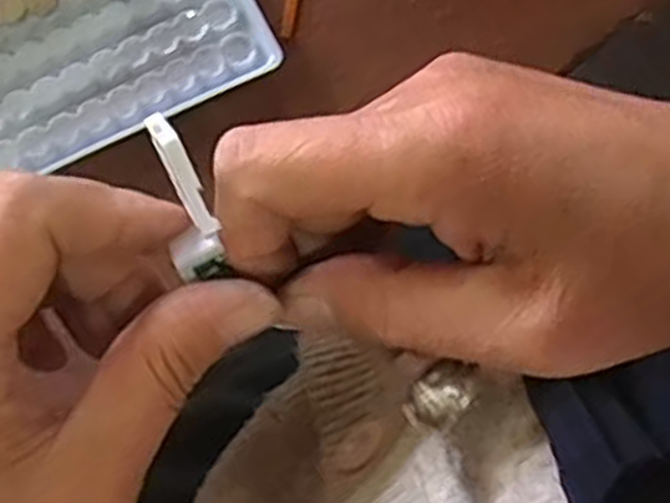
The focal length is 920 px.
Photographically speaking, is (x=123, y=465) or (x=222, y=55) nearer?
(x=123, y=465)

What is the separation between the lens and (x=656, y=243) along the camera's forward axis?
19.5 cm

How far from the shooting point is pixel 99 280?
0.743 ft

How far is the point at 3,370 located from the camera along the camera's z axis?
187 mm

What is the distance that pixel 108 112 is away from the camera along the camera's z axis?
1.064 ft

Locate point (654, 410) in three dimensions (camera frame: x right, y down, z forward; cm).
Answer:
(11.8, 5.8, 35.1)

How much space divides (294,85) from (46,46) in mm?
92

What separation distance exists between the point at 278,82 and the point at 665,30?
66.6cm

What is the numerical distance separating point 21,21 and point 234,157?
0.546 ft

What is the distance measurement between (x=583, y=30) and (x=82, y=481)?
0.24 m

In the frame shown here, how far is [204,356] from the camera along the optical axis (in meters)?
0.21

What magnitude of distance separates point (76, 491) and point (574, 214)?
12.0 cm

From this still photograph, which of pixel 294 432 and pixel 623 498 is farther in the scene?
pixel 294 432

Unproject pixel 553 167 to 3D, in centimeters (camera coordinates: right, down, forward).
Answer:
(4.5, -1.8, 19.1)

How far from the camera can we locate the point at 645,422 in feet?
1.14

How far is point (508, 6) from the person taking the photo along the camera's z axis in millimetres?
341

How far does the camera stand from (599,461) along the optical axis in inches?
13.07

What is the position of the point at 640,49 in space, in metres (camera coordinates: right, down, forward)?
(0.315, -0.210, 0.953)

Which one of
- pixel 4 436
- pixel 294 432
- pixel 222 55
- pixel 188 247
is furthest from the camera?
pixel 294 432

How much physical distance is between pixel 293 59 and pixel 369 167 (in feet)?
0.50

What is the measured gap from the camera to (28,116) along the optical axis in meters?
0.32

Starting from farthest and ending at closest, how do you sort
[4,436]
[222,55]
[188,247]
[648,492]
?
[222,55]
[648,492]
[188,247]
[4,436]

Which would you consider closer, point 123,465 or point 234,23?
point 123,465
